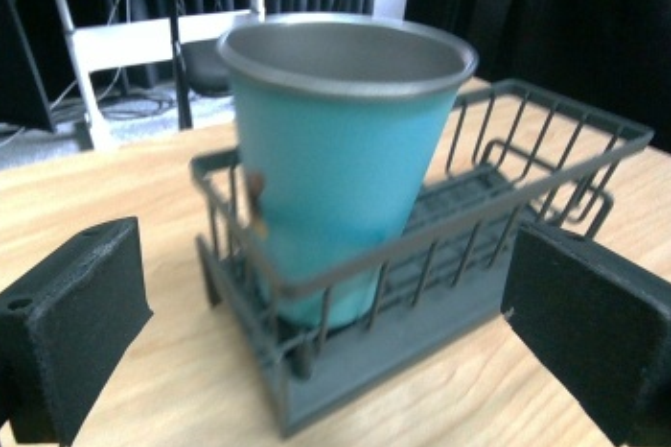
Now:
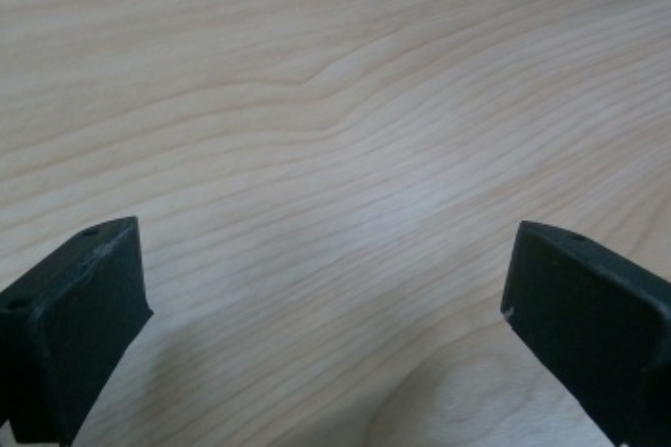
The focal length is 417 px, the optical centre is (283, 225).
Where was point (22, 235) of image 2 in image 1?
out of view
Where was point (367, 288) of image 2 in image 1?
out of view
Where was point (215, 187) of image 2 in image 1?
out of view
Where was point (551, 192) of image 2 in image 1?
out of view
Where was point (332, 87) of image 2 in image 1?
out of view
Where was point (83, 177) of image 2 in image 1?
out of view
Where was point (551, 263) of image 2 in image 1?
on the gripper
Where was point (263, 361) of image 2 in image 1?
out of view
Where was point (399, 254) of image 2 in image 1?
out of view
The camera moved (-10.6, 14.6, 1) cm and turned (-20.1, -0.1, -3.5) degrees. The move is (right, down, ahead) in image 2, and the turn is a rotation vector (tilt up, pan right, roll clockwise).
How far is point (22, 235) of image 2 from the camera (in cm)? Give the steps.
Match in image 1: out of view, so can't triangulate
Estimated depth: about 12.1 cm
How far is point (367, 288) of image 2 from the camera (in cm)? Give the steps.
Match in image 1: out of view, so can't triangulate
Estimated depth: about 12.0 cm
